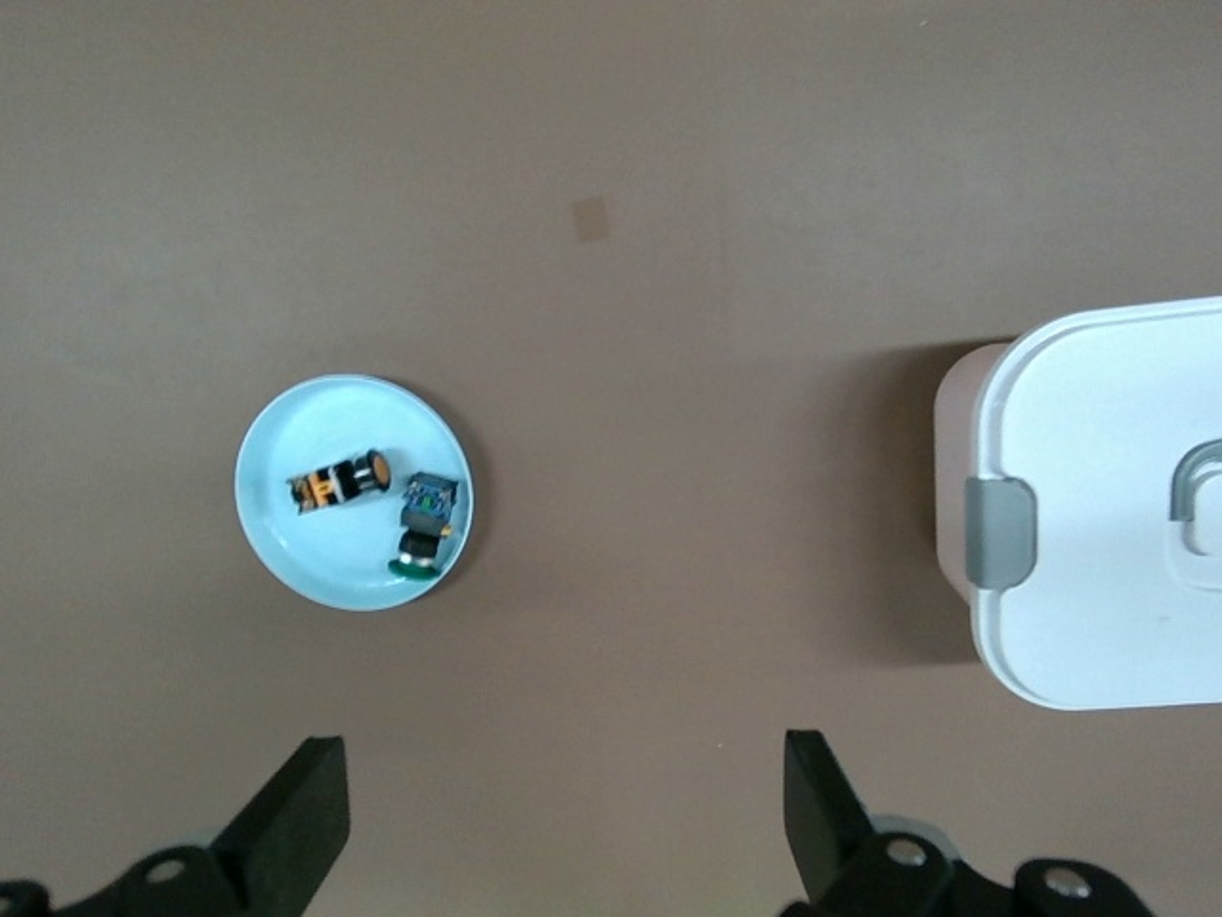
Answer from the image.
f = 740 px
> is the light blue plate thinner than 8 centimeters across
no
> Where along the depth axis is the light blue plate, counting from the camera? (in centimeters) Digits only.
59.5
